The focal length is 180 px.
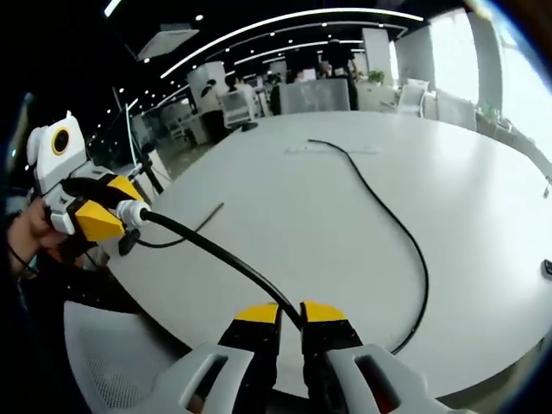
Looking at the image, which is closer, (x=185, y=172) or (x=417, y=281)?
(x=417, y=281)

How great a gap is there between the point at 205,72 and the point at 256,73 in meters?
1.854

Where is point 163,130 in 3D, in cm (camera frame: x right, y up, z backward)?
(-340.0, 235.9, -391.9)

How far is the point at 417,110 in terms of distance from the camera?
1771mm

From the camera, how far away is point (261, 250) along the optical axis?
0.309 m

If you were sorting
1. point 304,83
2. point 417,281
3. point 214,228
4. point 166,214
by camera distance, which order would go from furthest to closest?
1. point 304,83
2. point 166,214
3. point 214,228
4. point 417,281

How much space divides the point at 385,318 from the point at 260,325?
195 millimetres

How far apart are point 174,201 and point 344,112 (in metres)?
0.971

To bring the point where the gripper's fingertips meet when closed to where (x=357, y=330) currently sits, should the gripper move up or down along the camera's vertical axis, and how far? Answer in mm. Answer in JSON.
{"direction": "down", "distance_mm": 83}

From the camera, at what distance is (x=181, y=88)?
370.3 centimetres

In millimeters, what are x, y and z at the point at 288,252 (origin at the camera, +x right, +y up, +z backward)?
(7, -62, -296)

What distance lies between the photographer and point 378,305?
0.646ft

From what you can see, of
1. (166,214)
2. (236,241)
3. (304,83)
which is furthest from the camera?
(304,83)

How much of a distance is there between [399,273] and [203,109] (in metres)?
3.991

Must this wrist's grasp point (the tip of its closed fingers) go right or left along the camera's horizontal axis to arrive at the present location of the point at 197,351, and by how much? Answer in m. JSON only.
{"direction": "left", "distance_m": 0.035}

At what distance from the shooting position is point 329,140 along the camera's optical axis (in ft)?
1.988

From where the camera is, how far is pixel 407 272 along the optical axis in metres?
0.217

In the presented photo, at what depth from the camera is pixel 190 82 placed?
353.8 centimetres

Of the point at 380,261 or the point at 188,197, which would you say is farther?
the point at 188,197

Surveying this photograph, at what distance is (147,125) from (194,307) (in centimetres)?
548.4

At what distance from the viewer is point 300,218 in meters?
0.347

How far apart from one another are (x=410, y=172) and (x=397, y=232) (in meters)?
0.226

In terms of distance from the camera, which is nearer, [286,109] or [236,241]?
[236,241]

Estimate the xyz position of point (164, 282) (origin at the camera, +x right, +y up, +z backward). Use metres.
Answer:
(-0.240, -0.136, -0.290)

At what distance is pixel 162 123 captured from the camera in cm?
382.5

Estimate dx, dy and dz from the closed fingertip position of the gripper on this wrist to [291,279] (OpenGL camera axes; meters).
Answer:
(0.007, -0.034, -0.133)

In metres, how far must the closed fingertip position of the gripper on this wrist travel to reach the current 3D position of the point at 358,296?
0.140
